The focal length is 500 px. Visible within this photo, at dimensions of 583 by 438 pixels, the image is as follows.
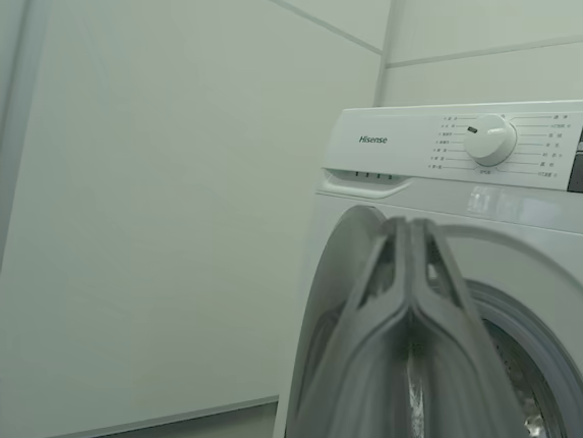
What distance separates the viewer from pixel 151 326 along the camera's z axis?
3.998ft

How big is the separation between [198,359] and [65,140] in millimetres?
576

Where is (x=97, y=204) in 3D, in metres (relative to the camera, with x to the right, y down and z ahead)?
(-0.399, -0.033, 1.140)

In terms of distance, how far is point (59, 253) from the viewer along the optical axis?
1.118m

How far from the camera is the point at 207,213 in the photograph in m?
1.253

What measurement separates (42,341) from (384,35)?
3.840 feet

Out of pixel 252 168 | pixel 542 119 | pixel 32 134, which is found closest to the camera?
pixel 542 119

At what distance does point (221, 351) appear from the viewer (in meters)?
1.305

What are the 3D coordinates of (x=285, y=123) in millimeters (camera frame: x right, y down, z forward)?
(-16, -249, 1335)

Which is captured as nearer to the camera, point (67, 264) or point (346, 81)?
point (67, 264)

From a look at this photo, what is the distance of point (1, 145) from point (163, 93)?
0.321 m

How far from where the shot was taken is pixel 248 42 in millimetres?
1263

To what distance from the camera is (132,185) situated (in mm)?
1170

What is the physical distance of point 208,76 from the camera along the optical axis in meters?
1.223

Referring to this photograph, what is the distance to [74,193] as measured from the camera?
1.117 metres

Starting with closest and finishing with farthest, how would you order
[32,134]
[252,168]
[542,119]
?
[542,119] < [32,134] < [252,168]

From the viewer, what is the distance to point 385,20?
1.479 meters

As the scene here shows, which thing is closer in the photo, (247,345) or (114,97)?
(114,97)

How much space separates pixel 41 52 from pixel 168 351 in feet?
2.261

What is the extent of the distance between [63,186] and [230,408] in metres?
0.665

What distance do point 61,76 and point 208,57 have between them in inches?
12.12

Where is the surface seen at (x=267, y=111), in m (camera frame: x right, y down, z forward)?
(-0.061, -0.274, 1.304)
